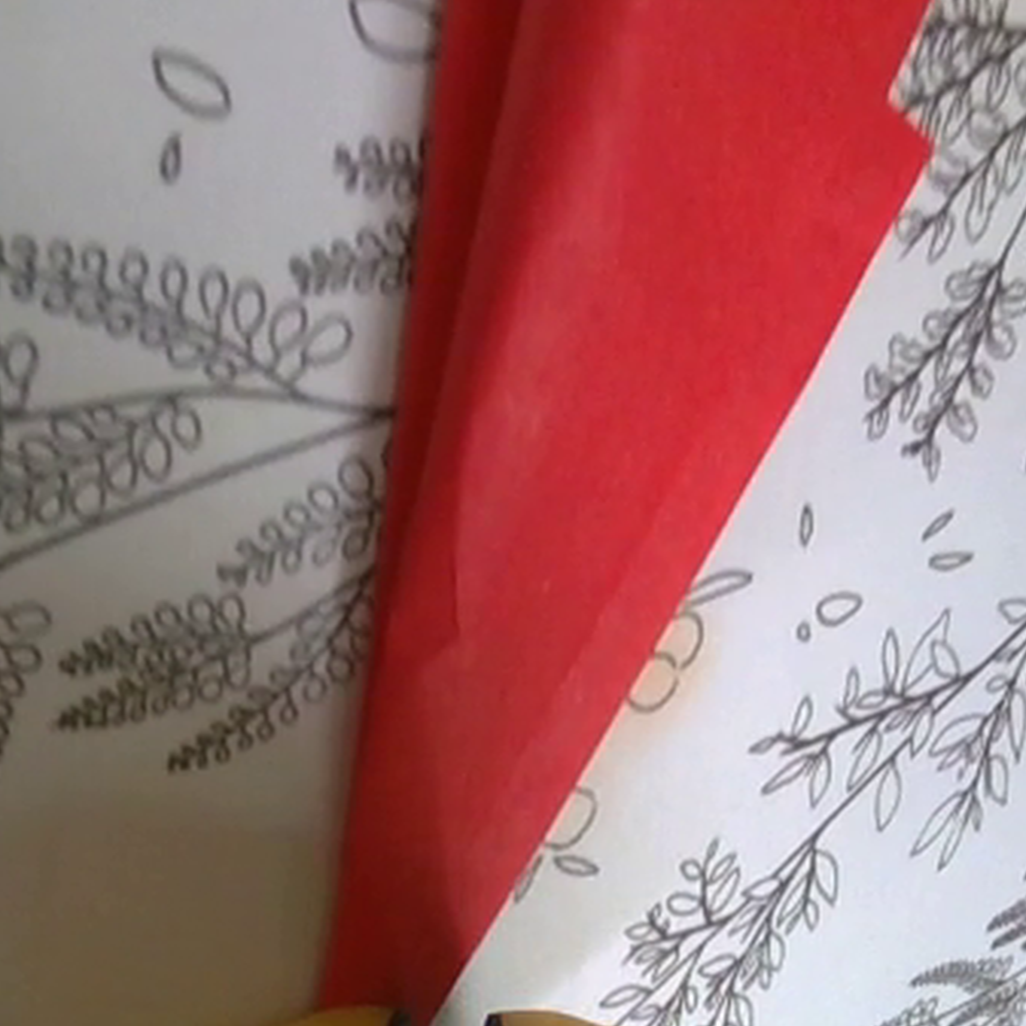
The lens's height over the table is 6.7cm.
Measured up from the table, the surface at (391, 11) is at 0.0cm.
